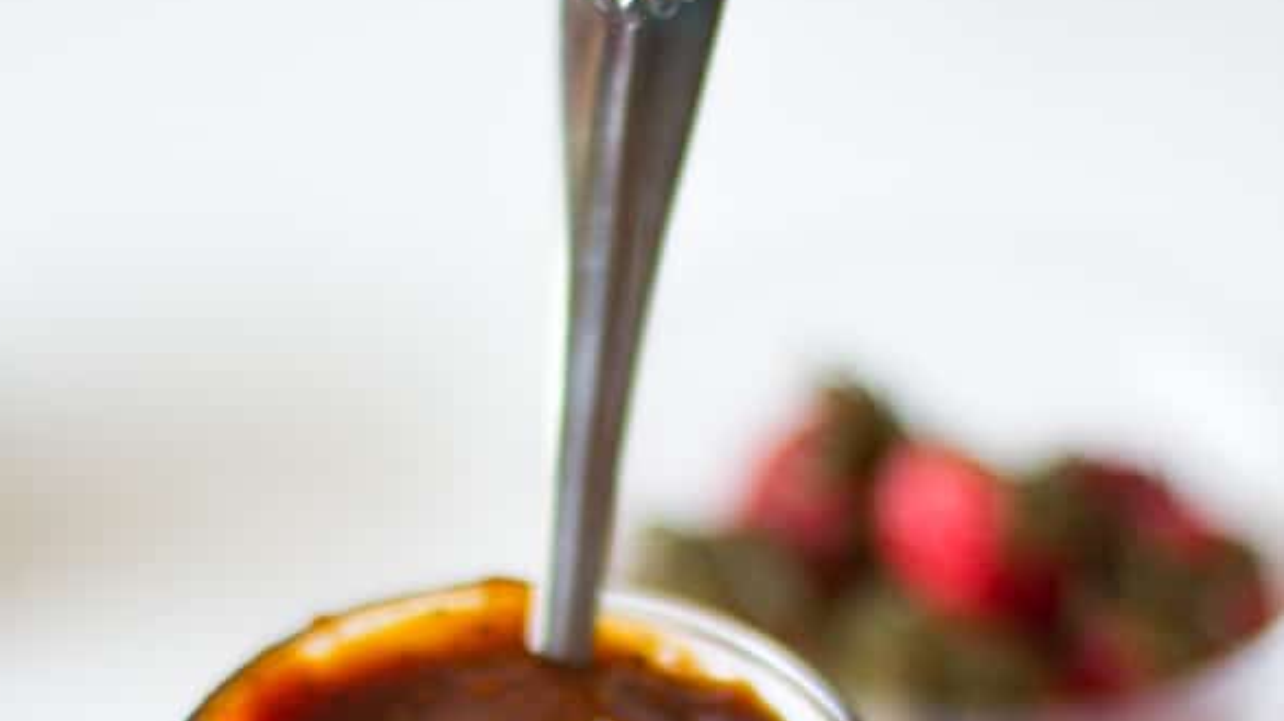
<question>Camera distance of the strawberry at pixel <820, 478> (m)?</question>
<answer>The strawberry at pixel <820, 478> sits about 0.619 m away.</answer>
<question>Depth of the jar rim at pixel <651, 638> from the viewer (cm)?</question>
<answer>It's about 44.0 cm away.</answer>
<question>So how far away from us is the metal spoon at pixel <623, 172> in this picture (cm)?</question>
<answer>39.8 cm from the camera.</answer>
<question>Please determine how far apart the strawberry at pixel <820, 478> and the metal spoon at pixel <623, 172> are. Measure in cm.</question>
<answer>It's about 22.4 cm.</answer>
